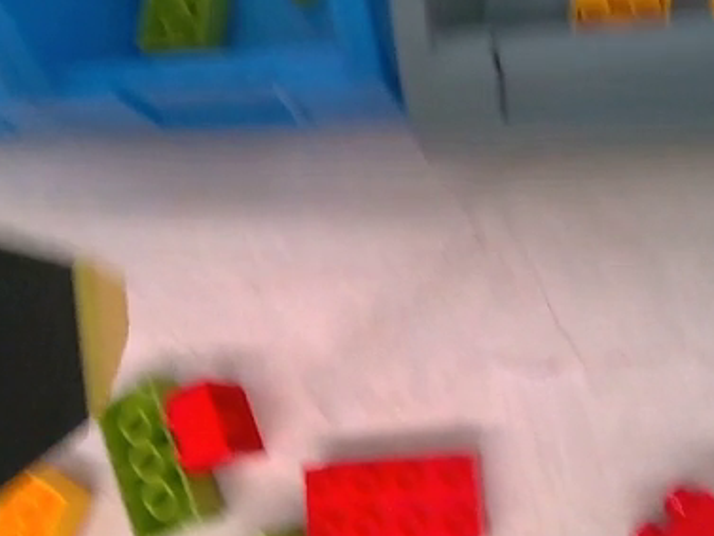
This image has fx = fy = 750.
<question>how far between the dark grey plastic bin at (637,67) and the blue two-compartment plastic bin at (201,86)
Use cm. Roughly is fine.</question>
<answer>around 15 cm</answer>
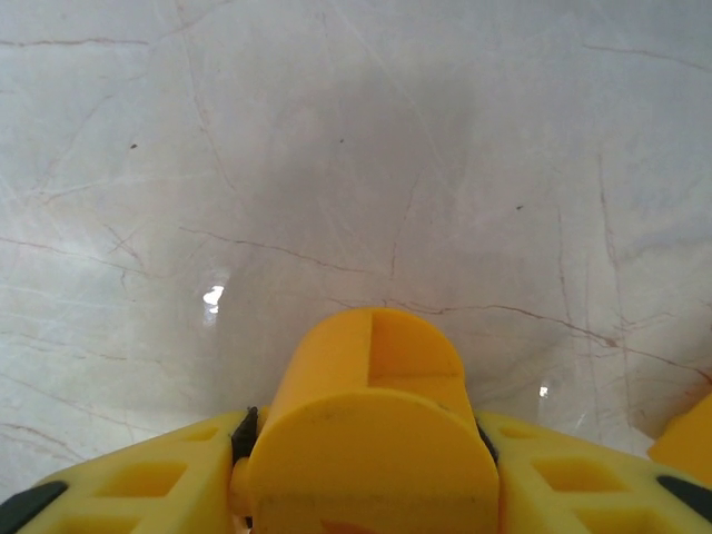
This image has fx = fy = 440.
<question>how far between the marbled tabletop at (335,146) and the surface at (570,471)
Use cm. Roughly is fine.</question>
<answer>around 7 cm</answer>
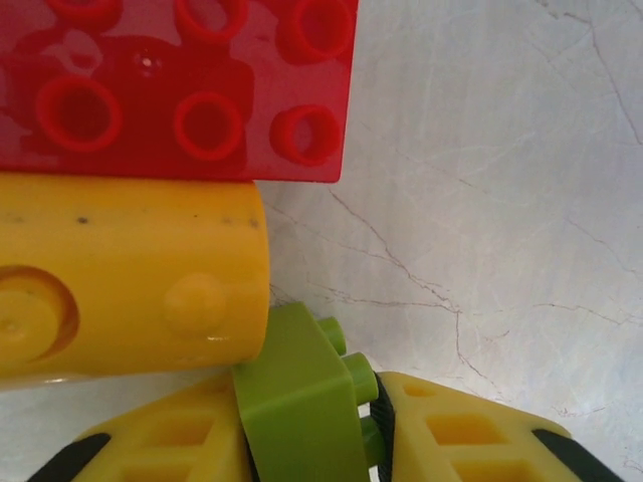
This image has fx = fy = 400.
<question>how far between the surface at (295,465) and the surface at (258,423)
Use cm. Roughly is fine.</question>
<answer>around 1 cm</answer>
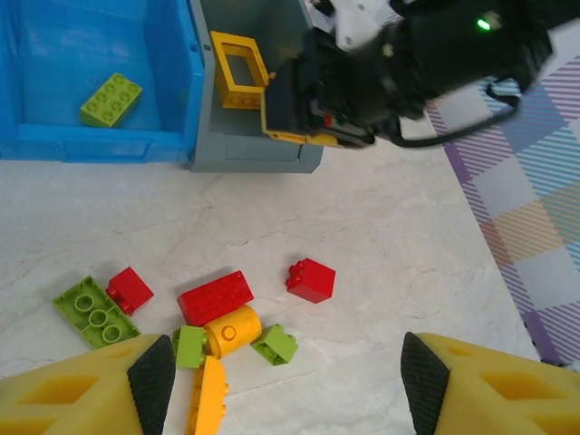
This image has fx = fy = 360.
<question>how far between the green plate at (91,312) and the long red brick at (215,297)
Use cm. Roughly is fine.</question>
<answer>around 10 cm</answer>
